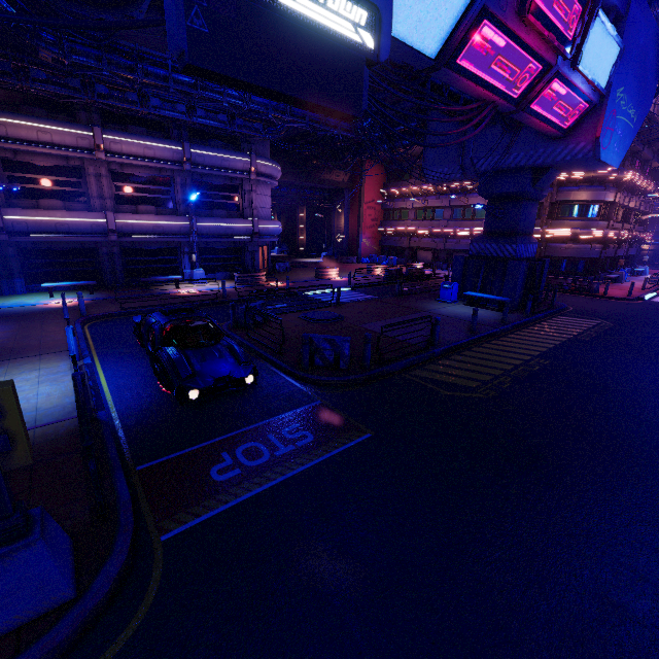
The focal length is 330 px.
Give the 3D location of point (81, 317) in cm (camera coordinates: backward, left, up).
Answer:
(-1462, 1099, 53)

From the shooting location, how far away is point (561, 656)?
135 inches

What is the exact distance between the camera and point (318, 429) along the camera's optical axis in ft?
23.6

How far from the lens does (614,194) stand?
1095 inches

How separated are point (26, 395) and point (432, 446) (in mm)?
9484

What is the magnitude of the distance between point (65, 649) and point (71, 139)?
23574 millimetres

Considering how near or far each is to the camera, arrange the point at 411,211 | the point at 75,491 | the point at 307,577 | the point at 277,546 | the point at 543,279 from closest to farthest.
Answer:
1. the point at 307,577
2. the point at 277,546
3. the point at 75,491
4. the point at 543,279
5. the point at 411,211

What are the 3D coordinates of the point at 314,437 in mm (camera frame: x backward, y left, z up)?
(-6945, 315, -2268)

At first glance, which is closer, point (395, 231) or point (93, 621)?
point (93, 621)

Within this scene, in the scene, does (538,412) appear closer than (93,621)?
No

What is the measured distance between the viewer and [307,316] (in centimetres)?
1534

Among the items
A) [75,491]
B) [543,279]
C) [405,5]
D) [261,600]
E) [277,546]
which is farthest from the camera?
[543,279]

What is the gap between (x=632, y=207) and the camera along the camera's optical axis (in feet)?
108

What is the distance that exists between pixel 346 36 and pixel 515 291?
55.6 feet

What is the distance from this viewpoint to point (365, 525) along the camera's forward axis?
488 cm

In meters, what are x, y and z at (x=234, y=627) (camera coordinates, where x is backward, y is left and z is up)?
(-3.59, 1.04, -3.25)

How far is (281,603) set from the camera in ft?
12.6

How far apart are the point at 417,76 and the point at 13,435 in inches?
650

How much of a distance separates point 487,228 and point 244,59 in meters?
19.2

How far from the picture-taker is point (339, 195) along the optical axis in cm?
4331

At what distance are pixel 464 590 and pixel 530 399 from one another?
622cm

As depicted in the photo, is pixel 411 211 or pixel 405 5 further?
pixel 411 211

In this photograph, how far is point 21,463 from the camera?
3.38 m
